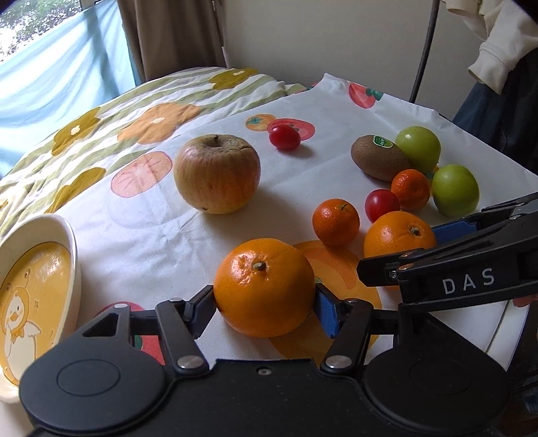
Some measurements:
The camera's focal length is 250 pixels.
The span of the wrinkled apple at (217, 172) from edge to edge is 7.0 centimeters.
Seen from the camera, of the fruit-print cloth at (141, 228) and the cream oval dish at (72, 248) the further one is the fruit-print cloth.
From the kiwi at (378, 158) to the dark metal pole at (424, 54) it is 46.1 centimeters.
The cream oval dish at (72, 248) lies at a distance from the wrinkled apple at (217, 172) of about 13.6 centimeters.
